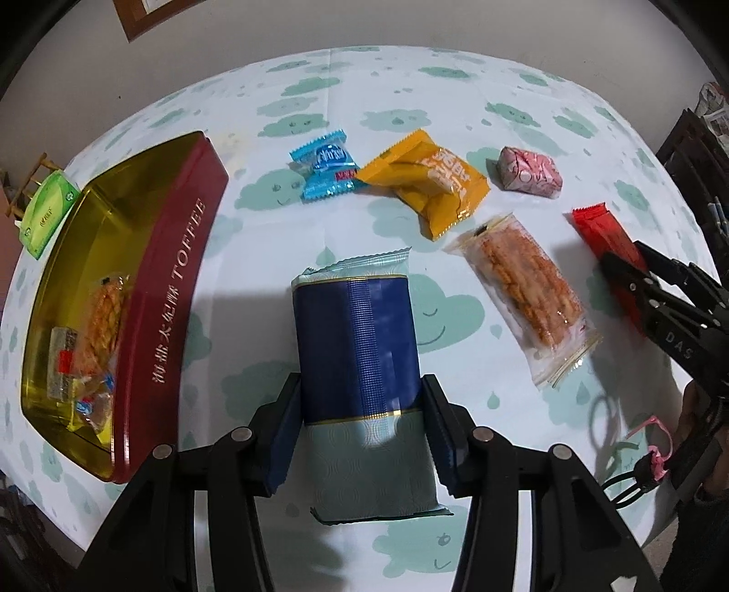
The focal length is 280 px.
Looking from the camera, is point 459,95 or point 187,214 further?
point 459,95

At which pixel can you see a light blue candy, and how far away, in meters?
(326, 166), 0.164 meters

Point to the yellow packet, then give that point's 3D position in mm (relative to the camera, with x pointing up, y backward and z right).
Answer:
[431, 182], at (74, -150, 40)

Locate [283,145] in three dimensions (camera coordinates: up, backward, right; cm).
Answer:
(14.2, -20.7, -6.9)

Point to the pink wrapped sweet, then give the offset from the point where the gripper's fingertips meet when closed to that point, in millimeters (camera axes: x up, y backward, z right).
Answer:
[529, 173], offset (131, -27, 118)

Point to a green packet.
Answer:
(48, 212)

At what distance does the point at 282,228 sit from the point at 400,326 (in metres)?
0.107

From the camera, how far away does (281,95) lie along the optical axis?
9.80 inches

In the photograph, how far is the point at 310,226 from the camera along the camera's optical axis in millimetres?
171

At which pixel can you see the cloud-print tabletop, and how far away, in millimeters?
[410, 82], 248 millimeters

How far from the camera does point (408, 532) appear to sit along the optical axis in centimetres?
10.7

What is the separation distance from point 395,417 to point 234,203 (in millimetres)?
182

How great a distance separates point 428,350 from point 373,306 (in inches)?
1.76

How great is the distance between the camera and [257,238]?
0.171 meters

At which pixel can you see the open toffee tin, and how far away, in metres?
(182,292), 0.147 metres

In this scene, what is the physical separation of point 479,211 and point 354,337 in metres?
0.129

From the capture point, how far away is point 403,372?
10.8cm

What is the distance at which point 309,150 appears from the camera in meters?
0.177

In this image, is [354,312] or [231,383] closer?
[354,312]

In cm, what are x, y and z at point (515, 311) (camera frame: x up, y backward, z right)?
(-0.1, -13.9, 8.4)

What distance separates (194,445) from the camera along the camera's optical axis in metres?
0.126

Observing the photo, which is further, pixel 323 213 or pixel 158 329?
pixel 323 213

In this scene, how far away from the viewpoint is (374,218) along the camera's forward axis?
0.563 feet
